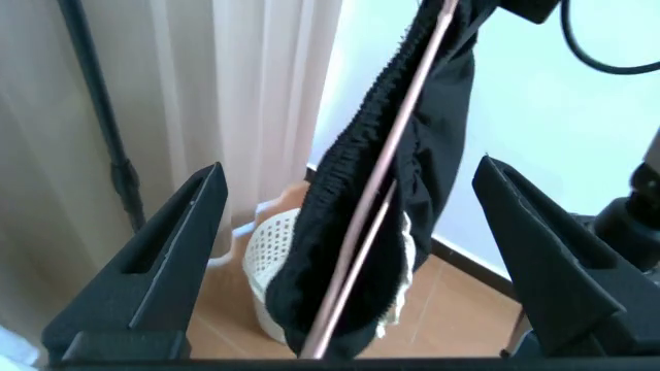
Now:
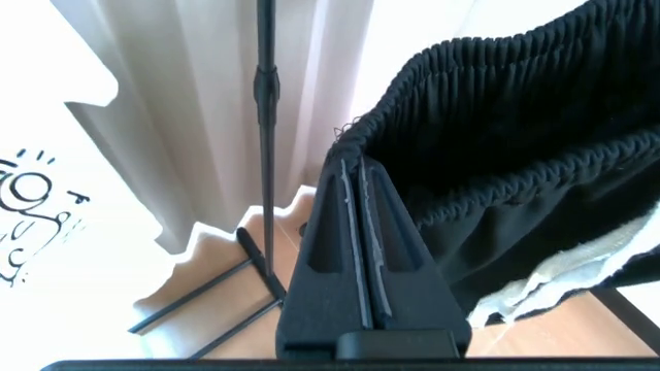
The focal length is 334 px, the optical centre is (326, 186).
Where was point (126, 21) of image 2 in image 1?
out of view
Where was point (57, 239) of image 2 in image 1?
out of view
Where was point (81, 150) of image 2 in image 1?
out of view
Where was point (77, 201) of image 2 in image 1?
out of view
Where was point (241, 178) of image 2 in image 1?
hidden
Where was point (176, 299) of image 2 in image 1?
out of view
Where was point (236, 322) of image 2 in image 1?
out of view
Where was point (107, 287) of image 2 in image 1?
out of view
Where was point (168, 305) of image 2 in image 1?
out of view
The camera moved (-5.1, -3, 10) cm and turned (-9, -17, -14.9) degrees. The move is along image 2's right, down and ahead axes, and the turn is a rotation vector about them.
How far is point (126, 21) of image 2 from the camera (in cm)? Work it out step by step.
Same point in image 1: out of view, so can't triangulate
Depth by eye ≈ 48.8 cm
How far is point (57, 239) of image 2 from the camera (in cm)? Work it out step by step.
Same point in image 1: out of view, so can't triangulate
Depth by eye ≈ 44.3 cm
